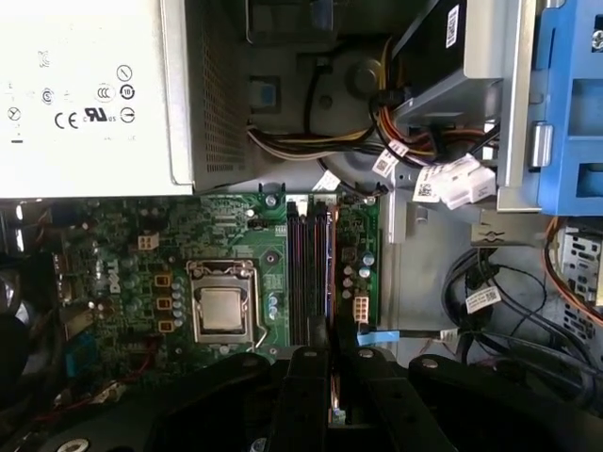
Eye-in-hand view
[request] Camera distance of the spot at <297, 411> in cm? No need to be exact.
[reply] The camera is separated from the spot at <297, 411> by 8 cm.
[request] camera to the metal processor socket at <223, 308> distance pls
Answer in cm. No need to be exact.
[reply] The range from the camera to the metal processor socket at <223, 308> is 28 cm.
[request] how far away is the spot at <41, 132> from the camera in this shot
Answer in cm. No need to be exact.
[reply] The spot at <41, 132> has a depth from the camera of 13 cm.
